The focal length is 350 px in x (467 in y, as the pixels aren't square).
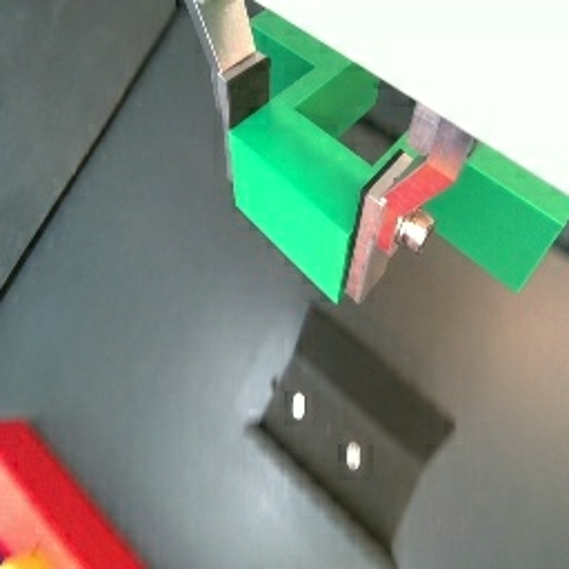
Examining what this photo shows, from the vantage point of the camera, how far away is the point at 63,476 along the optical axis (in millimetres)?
295

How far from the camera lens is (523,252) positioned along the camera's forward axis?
0.457 feet

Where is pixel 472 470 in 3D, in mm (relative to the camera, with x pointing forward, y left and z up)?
(264, -149, -105)

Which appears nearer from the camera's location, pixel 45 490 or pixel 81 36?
pixel 45 490

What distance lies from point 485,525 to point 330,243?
234 mm

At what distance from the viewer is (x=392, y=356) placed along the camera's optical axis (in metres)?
0.288

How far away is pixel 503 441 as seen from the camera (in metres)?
0.265

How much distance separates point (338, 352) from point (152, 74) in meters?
0.306

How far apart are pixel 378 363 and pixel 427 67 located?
202mm

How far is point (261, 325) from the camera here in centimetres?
30.9

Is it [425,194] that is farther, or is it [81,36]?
[81,36]

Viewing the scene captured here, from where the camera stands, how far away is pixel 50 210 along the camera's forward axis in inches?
14.37

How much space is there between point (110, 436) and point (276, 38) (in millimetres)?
277

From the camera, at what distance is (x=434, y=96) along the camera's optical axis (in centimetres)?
6.9

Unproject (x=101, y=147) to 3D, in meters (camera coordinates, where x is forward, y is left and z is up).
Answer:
(0.372, 0.190, 0.113)

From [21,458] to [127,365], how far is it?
94 millimetres

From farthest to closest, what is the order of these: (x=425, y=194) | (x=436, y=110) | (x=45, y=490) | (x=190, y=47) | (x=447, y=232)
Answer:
(x=190, y=47), (x=45, y=490), (x=447, y=232), (x=425, y=194), (x=436, y=110)

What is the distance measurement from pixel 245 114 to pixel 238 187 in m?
0.025

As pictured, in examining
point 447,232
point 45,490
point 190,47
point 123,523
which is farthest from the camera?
point 190,47

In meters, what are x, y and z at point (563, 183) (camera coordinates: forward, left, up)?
(0.061, -0.051, 0.014)

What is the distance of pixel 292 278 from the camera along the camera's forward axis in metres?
0.314

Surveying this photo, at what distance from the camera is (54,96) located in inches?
13.43

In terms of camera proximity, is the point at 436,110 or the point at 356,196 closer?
the point at 436,110
